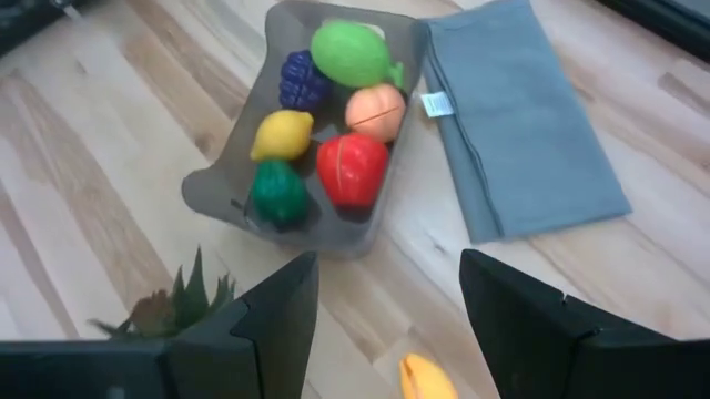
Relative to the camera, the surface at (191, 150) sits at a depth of fourteen inches.
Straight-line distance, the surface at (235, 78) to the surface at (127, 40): six inches.
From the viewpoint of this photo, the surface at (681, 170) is twelve inches away.
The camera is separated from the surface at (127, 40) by seventeen inches.
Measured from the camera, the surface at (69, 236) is fourteen inches away.
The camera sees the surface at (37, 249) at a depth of thirteen inches.
